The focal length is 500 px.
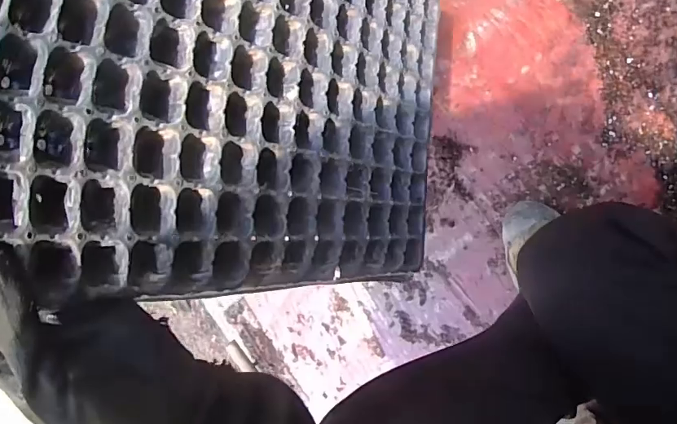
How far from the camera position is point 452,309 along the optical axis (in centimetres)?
67.7

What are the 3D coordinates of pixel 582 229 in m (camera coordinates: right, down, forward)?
(0.175, 0.014, 0.331)

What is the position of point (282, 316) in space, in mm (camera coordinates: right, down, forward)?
(-111, 189, 923)

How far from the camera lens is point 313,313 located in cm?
86.2

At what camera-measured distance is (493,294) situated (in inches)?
24.64

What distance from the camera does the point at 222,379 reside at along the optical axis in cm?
22.6

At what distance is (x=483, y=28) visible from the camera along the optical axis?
0.53 metres

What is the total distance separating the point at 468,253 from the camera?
632 millimetres

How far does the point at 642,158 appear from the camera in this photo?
1.505ft

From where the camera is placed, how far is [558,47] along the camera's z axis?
0.48 meters

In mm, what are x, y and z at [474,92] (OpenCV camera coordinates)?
(156, -141, 562)

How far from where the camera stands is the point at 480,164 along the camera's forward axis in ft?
1.92
